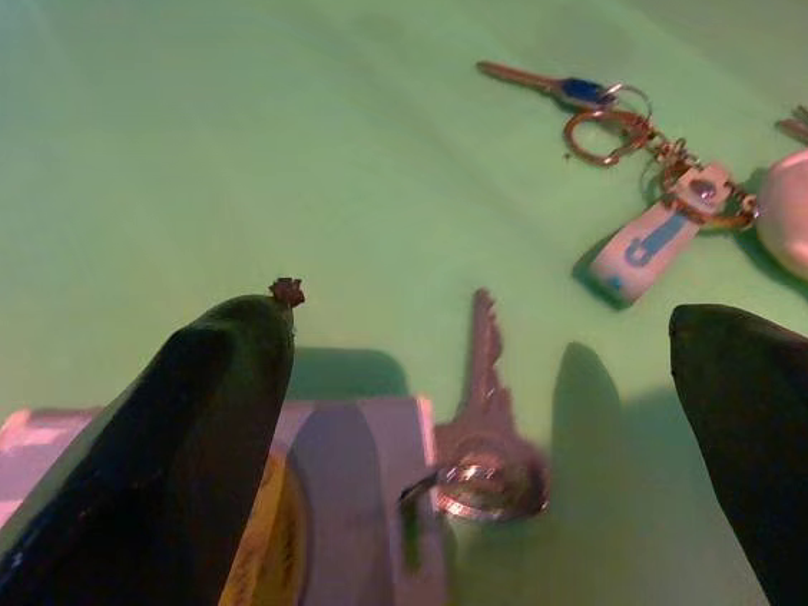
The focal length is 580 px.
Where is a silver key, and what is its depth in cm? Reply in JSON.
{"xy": [497, 476], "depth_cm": 11.6}
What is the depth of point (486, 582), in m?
0.106
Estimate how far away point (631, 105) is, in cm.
19.9
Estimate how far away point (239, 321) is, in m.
0.086
